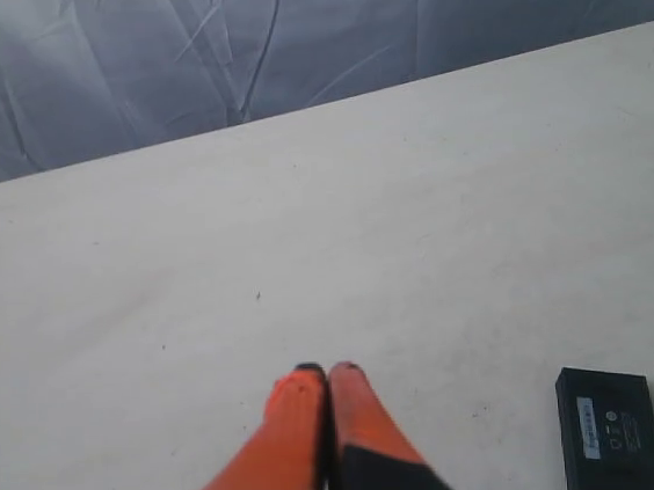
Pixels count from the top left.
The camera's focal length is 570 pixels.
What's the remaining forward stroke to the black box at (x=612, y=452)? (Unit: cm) The black box at (x=612, y=452): 18.5 centimeters.
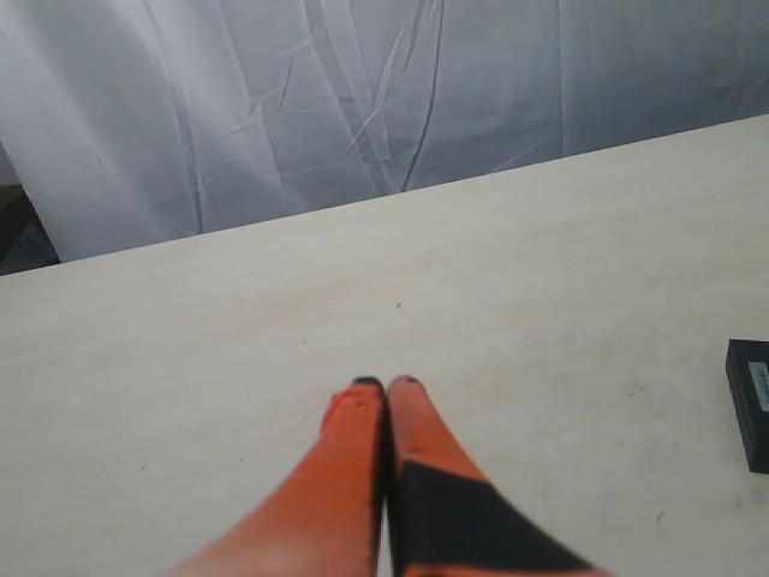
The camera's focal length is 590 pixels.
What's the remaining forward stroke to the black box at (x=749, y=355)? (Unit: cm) The black box at (x=749, y=355): 20.7 centimeters.
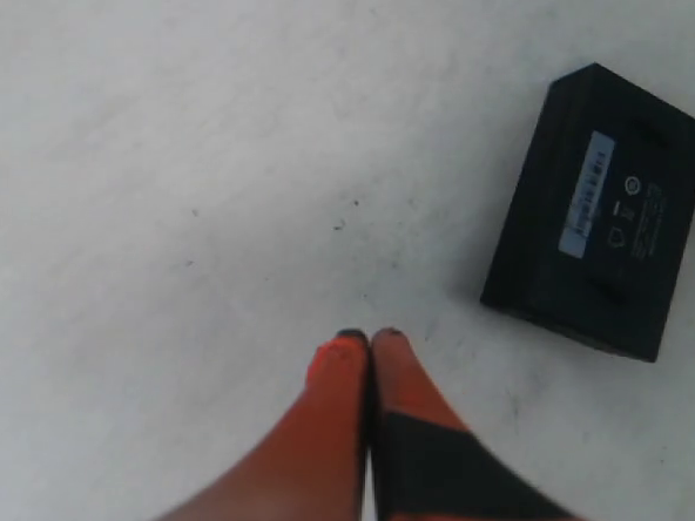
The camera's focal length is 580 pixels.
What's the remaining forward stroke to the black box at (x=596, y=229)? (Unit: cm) The black box at (x=596, y=229): 5.9 centimeters.
